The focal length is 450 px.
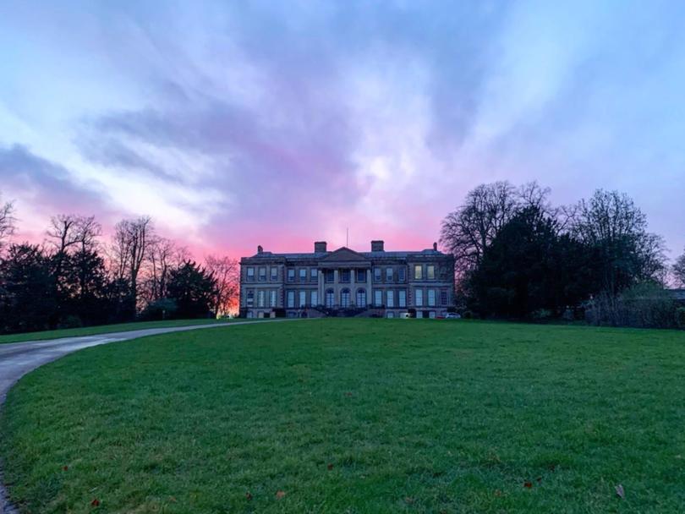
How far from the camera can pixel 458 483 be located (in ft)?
13.1

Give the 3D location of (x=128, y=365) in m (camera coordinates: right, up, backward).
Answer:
(-5.44, -2.76, -11.45)

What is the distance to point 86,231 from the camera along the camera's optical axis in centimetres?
5000

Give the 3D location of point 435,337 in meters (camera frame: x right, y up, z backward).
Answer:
(3.74, -3.26, -18.22)

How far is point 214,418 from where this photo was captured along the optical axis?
6.27m

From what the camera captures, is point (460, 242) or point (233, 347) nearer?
point (233, 347)

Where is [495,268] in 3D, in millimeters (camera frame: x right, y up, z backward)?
(13142, -983, -38844)

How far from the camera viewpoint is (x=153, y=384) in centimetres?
884

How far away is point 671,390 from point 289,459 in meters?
6.95

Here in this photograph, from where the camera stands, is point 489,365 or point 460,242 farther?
point 460,242

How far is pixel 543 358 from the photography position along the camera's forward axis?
11992 mm

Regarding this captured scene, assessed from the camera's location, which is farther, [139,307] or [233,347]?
[139,307]

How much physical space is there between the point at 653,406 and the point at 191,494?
6.52m

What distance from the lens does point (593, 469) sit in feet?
14.1

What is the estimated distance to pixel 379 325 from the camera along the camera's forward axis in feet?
90.3

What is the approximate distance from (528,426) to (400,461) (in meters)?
2.11

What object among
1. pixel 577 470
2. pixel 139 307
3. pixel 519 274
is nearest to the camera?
pixel 577 470

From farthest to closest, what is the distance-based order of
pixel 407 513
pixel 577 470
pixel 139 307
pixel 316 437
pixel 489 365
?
pixel 139 307
pixel 489 365
pixel 316 437
pixel 577 470
pixel 407 513

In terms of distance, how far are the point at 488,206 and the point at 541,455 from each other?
43.4 meters

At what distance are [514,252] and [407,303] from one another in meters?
33.7

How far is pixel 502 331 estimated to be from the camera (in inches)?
866

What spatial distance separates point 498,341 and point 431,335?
3536mm

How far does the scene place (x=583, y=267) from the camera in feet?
113
